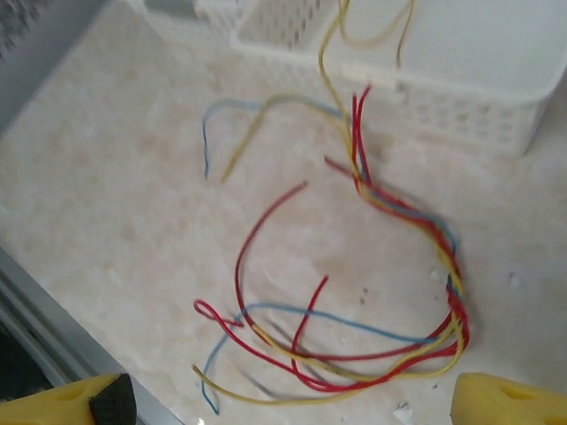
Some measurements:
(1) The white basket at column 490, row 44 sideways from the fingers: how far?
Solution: For the white basket at column 490, row 44: 17.1 cm right.
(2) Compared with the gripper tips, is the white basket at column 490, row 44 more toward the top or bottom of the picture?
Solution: The white basket at column 490, row 44 is closer to the top edge than the gripper tips.
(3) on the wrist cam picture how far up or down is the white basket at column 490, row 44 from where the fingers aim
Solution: A correction of 6.9 cm up.
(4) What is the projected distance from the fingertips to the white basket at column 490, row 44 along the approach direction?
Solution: 31.6 cm forward.
